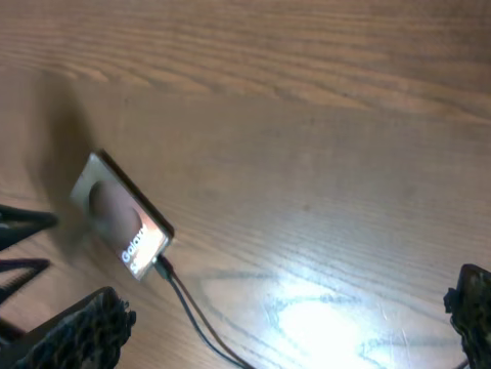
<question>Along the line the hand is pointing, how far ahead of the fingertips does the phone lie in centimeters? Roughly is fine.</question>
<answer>28 centimeters.</answer>
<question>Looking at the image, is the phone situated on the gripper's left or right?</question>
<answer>Left.</answer>
